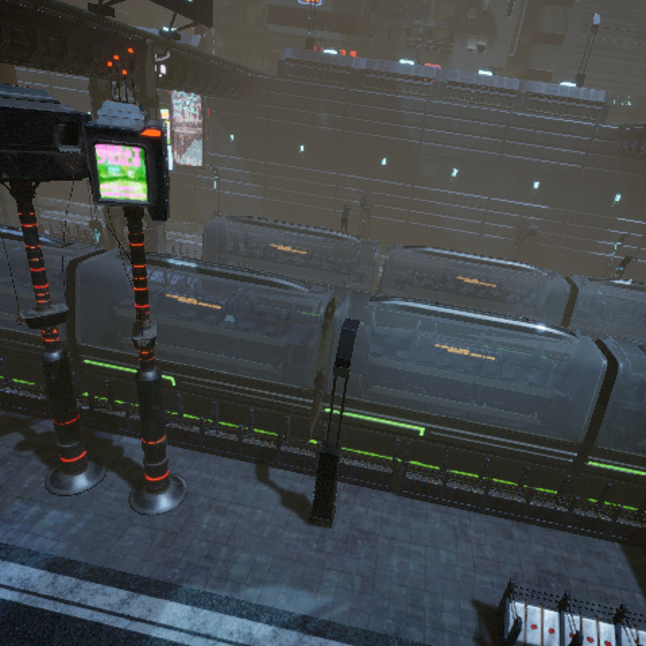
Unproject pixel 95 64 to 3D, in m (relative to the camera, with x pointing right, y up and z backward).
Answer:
(-9.01, 10.39, -18.32)

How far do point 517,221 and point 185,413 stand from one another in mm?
28292

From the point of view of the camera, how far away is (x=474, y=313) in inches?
499

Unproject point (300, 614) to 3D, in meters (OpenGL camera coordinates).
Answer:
(-0.45, -6.40, -9.57)

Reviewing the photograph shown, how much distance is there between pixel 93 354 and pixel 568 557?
15705 millimetres

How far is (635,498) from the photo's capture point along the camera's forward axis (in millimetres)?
12730

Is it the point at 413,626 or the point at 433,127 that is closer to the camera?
the point at 413,626

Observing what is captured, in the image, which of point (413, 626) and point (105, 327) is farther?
point (105, 327)

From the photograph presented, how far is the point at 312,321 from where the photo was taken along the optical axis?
20.3 meters

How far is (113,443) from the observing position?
14.0 m

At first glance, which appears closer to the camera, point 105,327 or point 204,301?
point 204,301

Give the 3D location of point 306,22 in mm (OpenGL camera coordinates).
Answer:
(-1254, 27152, -39289)

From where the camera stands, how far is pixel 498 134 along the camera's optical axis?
30.3 metres

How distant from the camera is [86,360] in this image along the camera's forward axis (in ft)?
50.1

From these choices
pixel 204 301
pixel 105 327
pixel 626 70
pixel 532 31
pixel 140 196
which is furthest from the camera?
pixel 532 31

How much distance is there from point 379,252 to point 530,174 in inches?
752

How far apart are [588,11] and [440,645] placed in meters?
46.6

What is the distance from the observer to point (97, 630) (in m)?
9.17

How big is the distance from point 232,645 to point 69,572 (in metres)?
4.12

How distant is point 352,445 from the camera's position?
1451cm

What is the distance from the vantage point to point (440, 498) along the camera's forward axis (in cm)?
1242

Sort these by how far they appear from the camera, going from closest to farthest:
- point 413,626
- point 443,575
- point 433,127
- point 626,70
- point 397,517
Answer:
point 413,626 < point 443,575 < point 397,517 < point 433,127 < point 626,70

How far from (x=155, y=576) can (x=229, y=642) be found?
236 centimetres
